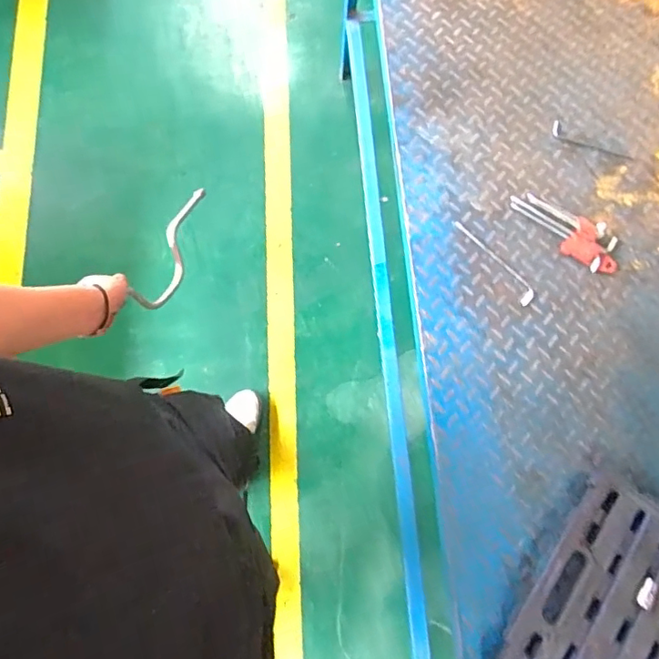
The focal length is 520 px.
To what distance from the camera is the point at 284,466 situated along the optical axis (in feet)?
4.987

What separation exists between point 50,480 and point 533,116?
3.386 feet

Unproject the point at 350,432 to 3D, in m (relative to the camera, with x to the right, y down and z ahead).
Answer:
(0.065, 0.316, 1.583)

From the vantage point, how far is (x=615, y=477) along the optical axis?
82.6 cm

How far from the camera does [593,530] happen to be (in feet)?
2.642

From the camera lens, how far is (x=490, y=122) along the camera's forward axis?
0.997 m

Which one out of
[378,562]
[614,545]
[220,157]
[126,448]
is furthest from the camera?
[220,157]

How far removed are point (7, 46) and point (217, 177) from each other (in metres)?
0.936

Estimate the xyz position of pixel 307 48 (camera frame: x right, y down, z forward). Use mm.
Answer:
(-81, -1019, 1876)

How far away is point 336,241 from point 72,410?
137.3 cm

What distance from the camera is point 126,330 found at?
1572 millimetres

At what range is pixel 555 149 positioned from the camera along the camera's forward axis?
3.242 feet

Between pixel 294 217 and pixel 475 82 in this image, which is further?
pixel 294 217

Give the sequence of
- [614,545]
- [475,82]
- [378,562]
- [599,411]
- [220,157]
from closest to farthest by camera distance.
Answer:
1. [614,545]
2. [599,411]
3. [475,82]
4. [378,562]
5. [220,157]

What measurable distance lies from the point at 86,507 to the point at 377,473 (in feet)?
4.379

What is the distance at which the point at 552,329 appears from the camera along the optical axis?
90.2cm

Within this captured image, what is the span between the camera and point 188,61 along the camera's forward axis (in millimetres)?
1829

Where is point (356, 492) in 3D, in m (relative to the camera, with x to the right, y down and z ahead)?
(0.081, 0.493, 1.560)

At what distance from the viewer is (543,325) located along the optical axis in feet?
2.962

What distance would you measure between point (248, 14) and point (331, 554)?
1.852 m

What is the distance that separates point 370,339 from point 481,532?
851mm

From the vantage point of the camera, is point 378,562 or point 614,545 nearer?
point 614,545

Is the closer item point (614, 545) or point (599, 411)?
point (614, 545)
